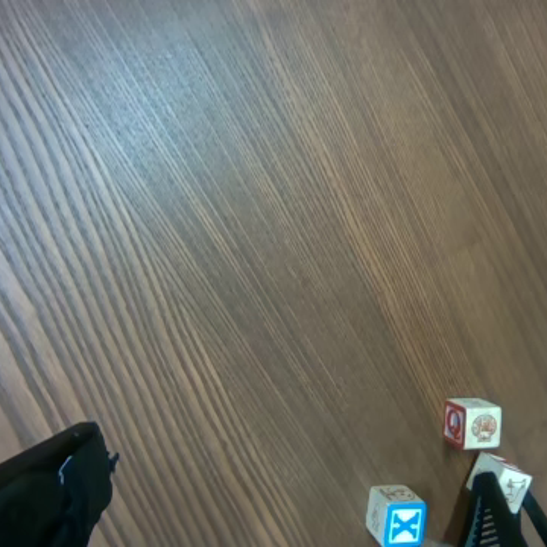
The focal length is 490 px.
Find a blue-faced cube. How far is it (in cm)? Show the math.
Position in the image: (397, 511)
Edge pixels: (366, 515), (427, 515)
Apparent size = 427 − 366 = 61 px
True size ≈ 4.2 cm
Distance = focal length × true size / apparent size = 490 × 4.2 / 61 = 33.7 cm
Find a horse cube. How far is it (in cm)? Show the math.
Position in the image: (477, 412)
Edge pixels: (444, 423), (500, 423)
Apparent size = 500 − 444 = 56 px
True size ≈ 4.0 cm
Distance = focal length × true size / apparent size = 490 × 4.0 / 56 = 35.0 cm
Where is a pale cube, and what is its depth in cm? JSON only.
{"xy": [515, 479], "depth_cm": 35.7}
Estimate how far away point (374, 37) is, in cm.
36.0
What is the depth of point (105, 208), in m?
0.297
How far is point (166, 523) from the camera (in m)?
0.307
